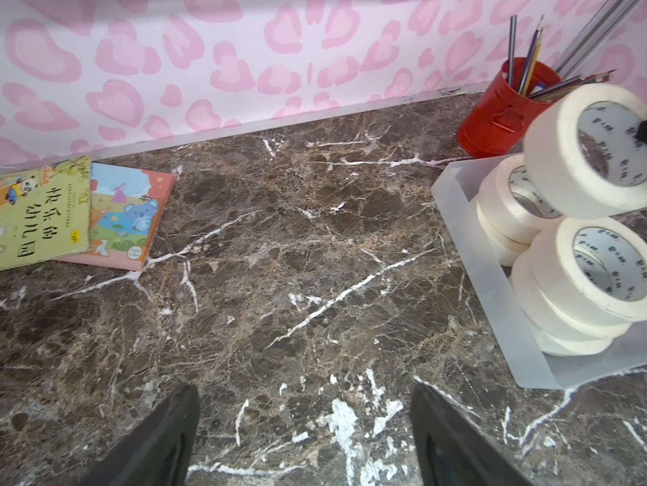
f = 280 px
Q: Is the spot at pixel (x=392, y=292) in excess of 20 in from the lens?
(A) No
(B) Yes
A: A
Q: How much is the distance from the spot at pixel (x=436, y=125) to the spot at pixel (x=180, y=239)?
(A) 27 in
(B) 13 in
(C) 19 in
A: C
Q: what is distance between the spot at pixel (x=202, y=134) and the spot at pixel (x=243, y=374)
(A) 7 in
(B) 30 in
(C) 14 in
A: C
Q: depth of the spot at pixel (x=202, y=134)
(A) 5 in
(B) 18 in
(C) 12 in
(D) 7 in
A: B
Q: The spot at pixel (x=193, y=101) and the spot at pixel (x=243, y=374): which one is nearer to the camera?
(A) the spot at pixel (x=243, y=374)
(B) the spot at pixel (x=193, y=101)
A: A
